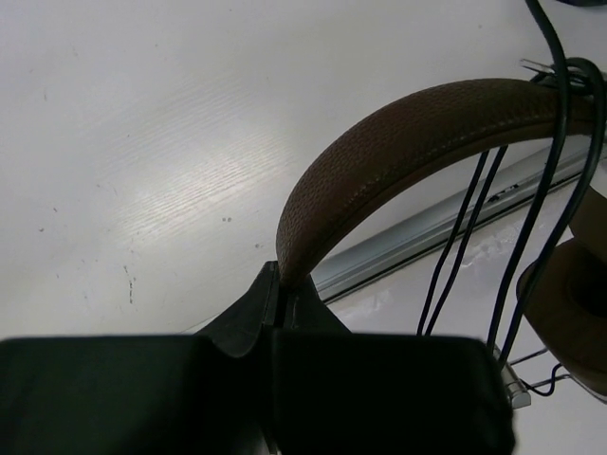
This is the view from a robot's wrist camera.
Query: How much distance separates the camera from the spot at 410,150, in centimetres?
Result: 9.8 cm
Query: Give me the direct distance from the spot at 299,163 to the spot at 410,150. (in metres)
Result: 0.280 m
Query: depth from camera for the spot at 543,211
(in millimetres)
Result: 376 mm
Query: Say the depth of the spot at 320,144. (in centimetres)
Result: 36.9 cm
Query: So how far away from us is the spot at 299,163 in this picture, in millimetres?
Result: 372 mm
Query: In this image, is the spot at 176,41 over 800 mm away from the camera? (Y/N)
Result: N
